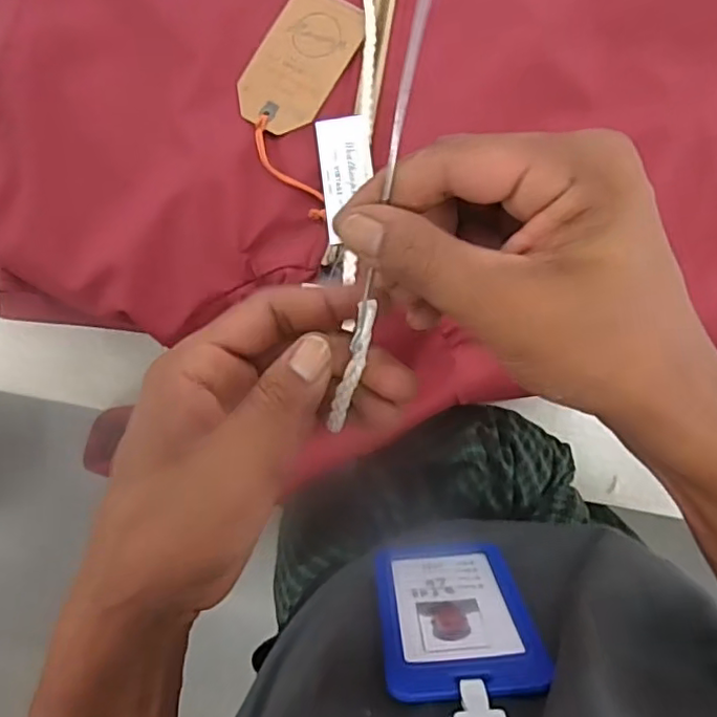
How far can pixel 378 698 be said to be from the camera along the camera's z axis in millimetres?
265

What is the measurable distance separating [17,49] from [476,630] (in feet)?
1.399

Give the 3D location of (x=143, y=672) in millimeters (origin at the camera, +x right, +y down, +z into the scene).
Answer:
(-76, 110, 236)

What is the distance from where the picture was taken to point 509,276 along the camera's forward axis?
0.599ft

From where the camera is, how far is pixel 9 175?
39.0 cm

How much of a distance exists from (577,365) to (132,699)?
0.194 meters

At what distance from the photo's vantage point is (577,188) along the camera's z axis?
174 millimetres

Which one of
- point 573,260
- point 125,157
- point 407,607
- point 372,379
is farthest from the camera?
point 125,157

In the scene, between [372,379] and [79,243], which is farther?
[79,243]

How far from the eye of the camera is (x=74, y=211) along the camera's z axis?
0.388m

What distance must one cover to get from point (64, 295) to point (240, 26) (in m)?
0.208

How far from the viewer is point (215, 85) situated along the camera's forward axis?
1.297 feet

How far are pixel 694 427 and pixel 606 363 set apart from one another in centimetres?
3.5

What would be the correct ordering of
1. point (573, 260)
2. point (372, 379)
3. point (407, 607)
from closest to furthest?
1. point (573, 260)
2. point (372, 379)
3. point (407, 607)

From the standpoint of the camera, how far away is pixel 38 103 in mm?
383

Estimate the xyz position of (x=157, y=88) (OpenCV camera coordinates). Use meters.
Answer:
(-0.128, -0.173, 0.390)

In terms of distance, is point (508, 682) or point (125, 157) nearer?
point (508, 682)

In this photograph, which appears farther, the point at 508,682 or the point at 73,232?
the point at 73,232

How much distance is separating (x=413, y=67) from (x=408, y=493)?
0.287 meters

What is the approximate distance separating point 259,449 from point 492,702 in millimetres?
136

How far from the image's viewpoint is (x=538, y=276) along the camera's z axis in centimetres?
18.0

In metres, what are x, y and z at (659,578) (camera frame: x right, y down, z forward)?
(0.150, 0.108, 0.322)

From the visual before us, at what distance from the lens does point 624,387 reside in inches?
7.08
